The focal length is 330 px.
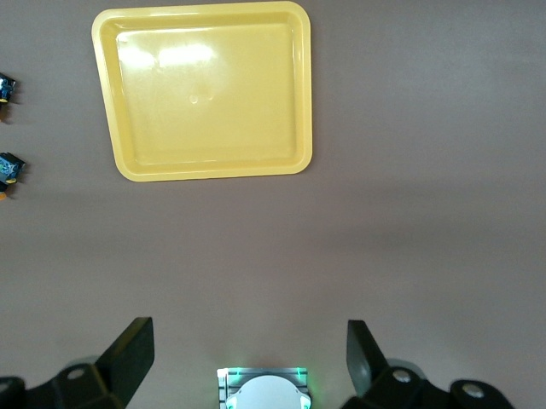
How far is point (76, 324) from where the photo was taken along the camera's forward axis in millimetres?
678

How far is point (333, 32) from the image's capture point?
530mm

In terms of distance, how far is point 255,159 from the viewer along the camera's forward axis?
23.15 inches

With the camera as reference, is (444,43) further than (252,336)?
No

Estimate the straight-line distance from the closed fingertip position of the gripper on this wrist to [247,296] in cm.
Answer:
51.9

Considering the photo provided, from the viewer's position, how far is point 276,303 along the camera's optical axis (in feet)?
2.207

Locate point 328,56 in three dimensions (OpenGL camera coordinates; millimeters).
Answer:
(88, 246, -541)

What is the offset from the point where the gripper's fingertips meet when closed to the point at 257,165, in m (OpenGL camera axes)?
(-0.020, 0.130, -0.412)

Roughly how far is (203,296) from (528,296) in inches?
26.42

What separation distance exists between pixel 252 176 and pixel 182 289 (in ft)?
0.890

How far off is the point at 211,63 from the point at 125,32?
0.466 feet

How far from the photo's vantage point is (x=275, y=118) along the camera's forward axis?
0.568 meters

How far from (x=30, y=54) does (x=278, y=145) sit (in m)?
0.430

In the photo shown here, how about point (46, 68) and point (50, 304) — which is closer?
point (46, 68)

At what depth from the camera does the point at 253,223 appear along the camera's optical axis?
24.47 inches

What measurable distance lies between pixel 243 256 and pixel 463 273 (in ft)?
1.454

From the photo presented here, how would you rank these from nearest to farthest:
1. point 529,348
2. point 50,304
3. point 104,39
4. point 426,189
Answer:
point 104,39 → point 426,189 → point 50,304 → point 529,348

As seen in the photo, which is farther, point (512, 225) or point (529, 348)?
point (529, 348)

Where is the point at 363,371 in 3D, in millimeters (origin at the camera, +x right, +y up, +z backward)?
(32, -61, -120)

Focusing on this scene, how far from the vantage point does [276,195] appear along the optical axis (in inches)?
23.87

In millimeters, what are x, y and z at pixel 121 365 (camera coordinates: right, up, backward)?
(-55, -58, -118)

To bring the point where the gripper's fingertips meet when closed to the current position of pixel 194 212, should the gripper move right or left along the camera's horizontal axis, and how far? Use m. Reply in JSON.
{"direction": "left", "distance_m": 0.140}

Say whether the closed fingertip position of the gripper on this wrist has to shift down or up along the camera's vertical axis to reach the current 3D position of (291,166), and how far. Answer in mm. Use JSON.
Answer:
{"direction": "up", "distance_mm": 127}

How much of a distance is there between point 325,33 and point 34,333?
2.669 feet

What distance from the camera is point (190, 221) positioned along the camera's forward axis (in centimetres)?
61.8

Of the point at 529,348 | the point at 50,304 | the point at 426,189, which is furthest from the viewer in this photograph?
the point at 529,348

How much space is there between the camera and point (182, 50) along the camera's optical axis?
53.4 centimetres
